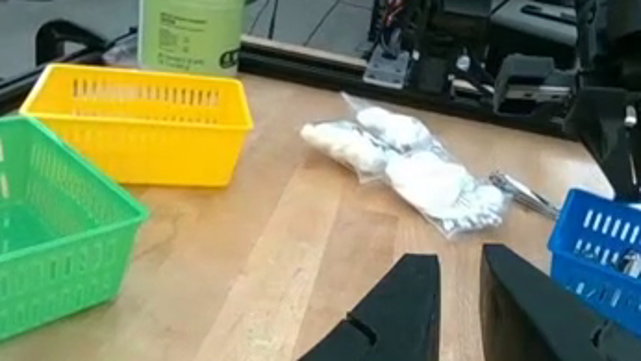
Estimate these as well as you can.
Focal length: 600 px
> What's the depth of the spot at column 502, row 173 in this frame (centimeters)?
approx. 59.4cm
> From where this photo was taken, how far away is the spot at column 406, row 191 (centimeters)?
approx. 50.1cm
> Which is closer to where the photo was taken from, the spot at column 69, row 330 or the spot at column 121, row 10?
the spot at column 69, row 330
> Between the spot at column 147, row 41 and the spot at column 406, row 191, how far is it (centimeters)?
approx. 35.2cm
> For my depth test, please say which of the spot at column 147, row 41 and the spot at column 323, row 178 is the farther object.
the spot at column 147, row 41
> I'd like the distance from the camera to the spot at column 473, row 52. In centimeters, please.
approx. 73.2cm
